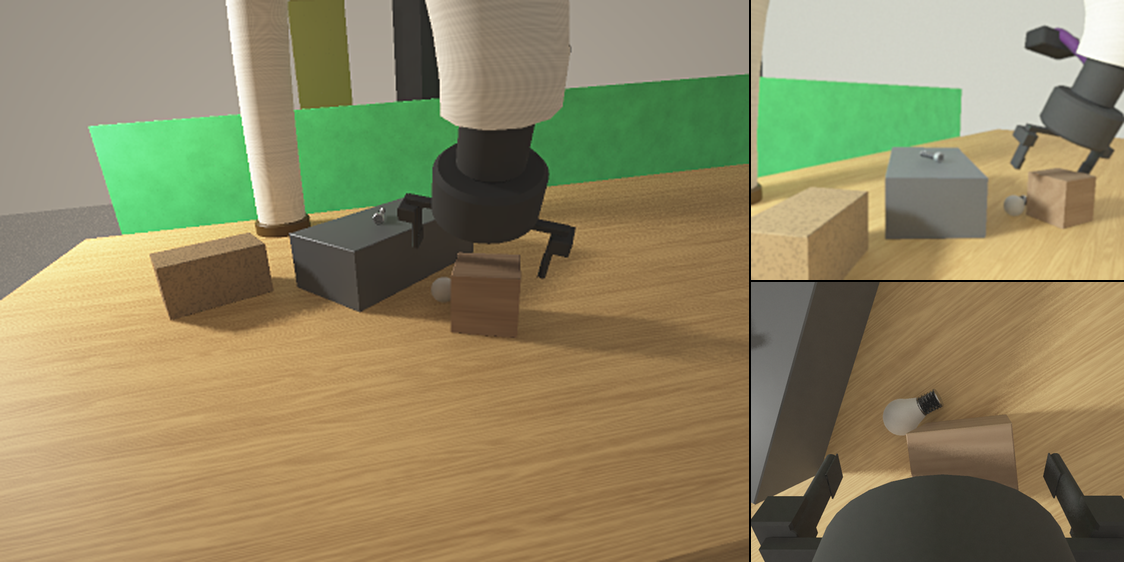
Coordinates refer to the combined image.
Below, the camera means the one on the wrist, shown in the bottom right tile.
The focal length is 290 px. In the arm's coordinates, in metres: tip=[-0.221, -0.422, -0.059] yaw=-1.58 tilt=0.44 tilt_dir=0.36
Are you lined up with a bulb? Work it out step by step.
Bulb: pixel (910, 412)
Where the gripper would land: (942, 463)
Offset right in the picture ~ -0.027 m
Offset up in the picture ~ 0.025 m
Picture right, in the arm's axes = (cos(yaw), sin(yaw)) = (cos(-1.58), sin(-1.58)) = (-0.009, -1.000)
Picture up, in the arm's axes = (-sin(yaw), cos(yaw)) = (1.000, -0.009)
Move = offset right * picture right + offset up * picture up = -0.027 * (-0.009, -1.000) + 0.025 * (1.000, -0.009) = (0.025, 0.027) m
Target = tip + move = (-0.221, -0.422) + (0.025, 0.027) = (-0.196, -0.395) m
Length of the move = sqrt(0.025**2 + 0.027**2) = 0.037 m
Lined up (within 0.02 m)? 0.037 >= 0.02, so no
